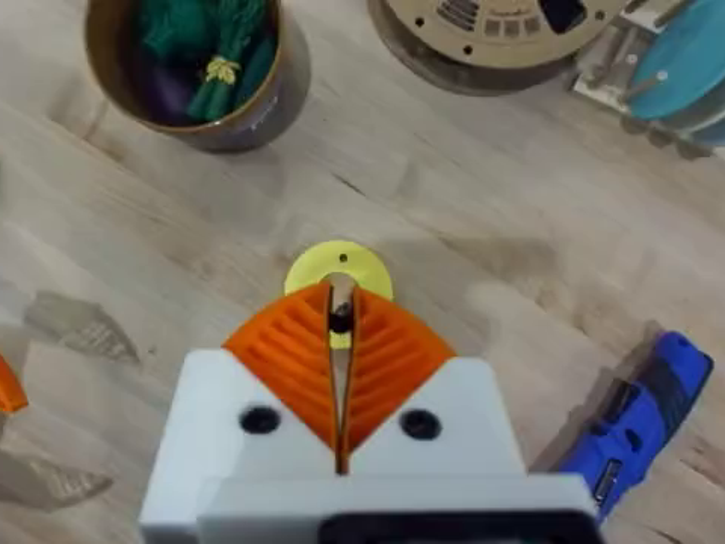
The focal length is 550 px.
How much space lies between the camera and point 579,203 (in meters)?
0.48

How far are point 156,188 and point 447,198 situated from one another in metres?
0.25

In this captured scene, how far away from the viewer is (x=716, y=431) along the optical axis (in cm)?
48.8

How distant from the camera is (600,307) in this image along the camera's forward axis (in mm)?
481

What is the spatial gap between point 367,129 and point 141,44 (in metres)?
0.19

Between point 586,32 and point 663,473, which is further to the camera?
point 663,473

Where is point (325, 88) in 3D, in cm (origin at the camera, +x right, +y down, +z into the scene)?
(-3.2, -15.6, 46.6)

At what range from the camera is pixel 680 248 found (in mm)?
484

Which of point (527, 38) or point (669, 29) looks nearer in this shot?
point (527, 38)

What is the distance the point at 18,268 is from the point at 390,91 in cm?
35.4

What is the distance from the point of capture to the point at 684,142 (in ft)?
1.58

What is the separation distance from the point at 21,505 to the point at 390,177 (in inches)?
16.80

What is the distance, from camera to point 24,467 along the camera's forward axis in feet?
1.51

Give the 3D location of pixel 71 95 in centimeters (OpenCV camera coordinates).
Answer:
(-25.0, -15.1, 45.6)

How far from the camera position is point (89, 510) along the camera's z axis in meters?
0.47

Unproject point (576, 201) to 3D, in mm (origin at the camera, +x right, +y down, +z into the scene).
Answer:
(179, -59, 479)

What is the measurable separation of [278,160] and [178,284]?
0.447 ft

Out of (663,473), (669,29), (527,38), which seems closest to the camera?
(527,38)

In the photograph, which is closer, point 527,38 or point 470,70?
point 527,38

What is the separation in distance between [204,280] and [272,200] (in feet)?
0.29

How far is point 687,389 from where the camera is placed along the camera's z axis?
44.8 cm

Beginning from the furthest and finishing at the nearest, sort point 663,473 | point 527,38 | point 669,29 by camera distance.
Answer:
point 663,473 → point 669,29 → point 527,38

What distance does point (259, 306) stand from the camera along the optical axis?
0.47 m
